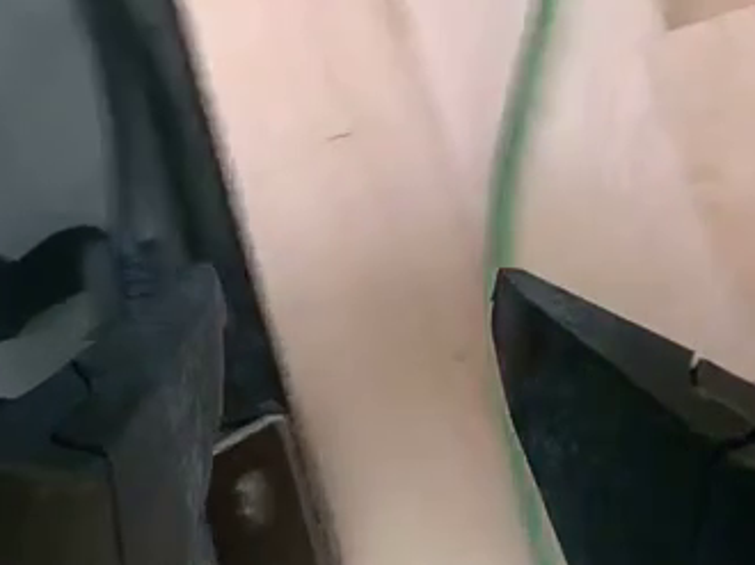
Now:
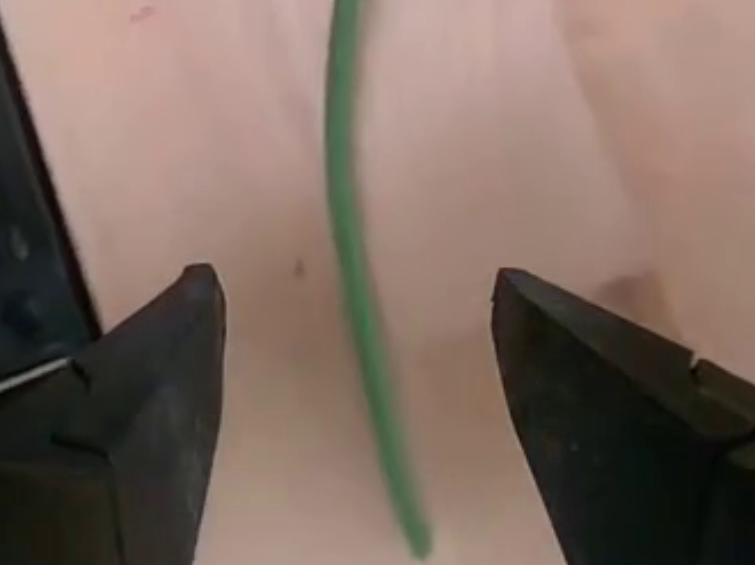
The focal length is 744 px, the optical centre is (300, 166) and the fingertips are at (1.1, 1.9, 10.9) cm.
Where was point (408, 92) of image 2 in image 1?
[557, 220]
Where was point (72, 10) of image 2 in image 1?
[278, 129]
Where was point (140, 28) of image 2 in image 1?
[334, 146]
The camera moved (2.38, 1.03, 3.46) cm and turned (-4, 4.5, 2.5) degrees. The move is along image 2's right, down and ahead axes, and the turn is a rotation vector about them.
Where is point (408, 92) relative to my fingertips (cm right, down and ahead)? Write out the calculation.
Same point in image 1: (557, 220)
Lens distortion: small
Corrected for the turn = (557, 220) rotated by (4, -4.5, -2.5) degrees = (494, 158)
Disparity in x = 494 - 408 = 86 px
Pixels from centre = 494 - 300 = 194 px
Depth = (focal length · move right - pixels from centre · move ahead) / disparity = (744 · 2.38 - 194 · 3.46) / 86 = (1770.72 - 671.24) / 86 = 1099.48 / 86 = 12.8 cm
Right of the camera = (x - centre x) · depth / focal length = (408 - 300) · 12.8 / 744 = 1.9 cm
Down from the camera = (y - centre y) · depth / focal length = (92 - 166) · 12.8 / 744 = -1.3 cm
Offset = (right, down, depth) - fingertips = (1.9, -1.3, 12.8) - (1.1, 1.9, 10.9) = (0.8, -3.2, 1.9) cm
Would the fingertips close on that exact spot? no
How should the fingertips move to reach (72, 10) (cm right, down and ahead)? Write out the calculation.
Same point in image 1: (278, 129)
Lens distortion: small
Corrected for the turn = (278, 129) rotated by (4, -4.5, -2.5) degrees = (216, 79)
Disparity in x = 216 - 72 = 144 px
Pixels from centre = 216 - 300 = -84 px
Depth = (focal length · move right - pixels from centre · move ahead) / disparity = (744 · 2.38 - (-84) · 3.46) / 144 = (1770.72 - (-290.64)) / 144 = 2061.36 / 144 = 14.3 cm
Right of the camera = (x - centre x) · depth / focal length = (72 - 300) · 14.3 / 744 = -4.4 cm
Down from the camera = (y - centre y) · depth / focal length = (10 - 166) · 14.3 / 744 = -3.0 cm
Offset = (right, down, depth) - fingertips = (-4.4, -3.0, 14.3) - (1.1, 1.9, 10.9) = (-5.5, -4.9, 3.4) cm
Would the fingertips close on that exact spot? no
